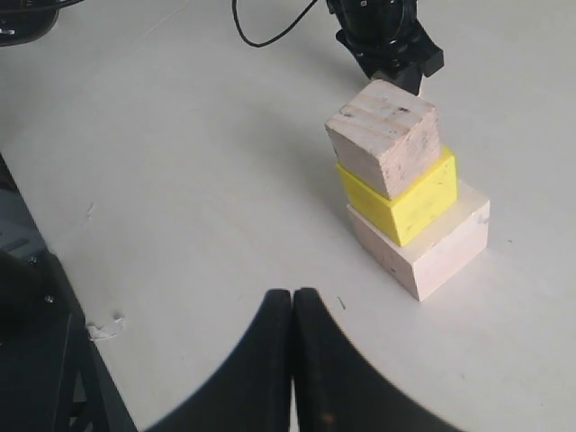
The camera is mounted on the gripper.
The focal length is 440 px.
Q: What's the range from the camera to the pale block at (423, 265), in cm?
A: 34.8 centimetres.
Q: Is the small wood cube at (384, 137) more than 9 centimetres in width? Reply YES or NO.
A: NO.
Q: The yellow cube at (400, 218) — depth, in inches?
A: 12.5 inches.
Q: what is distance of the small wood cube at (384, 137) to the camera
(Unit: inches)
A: 10.7 inches.
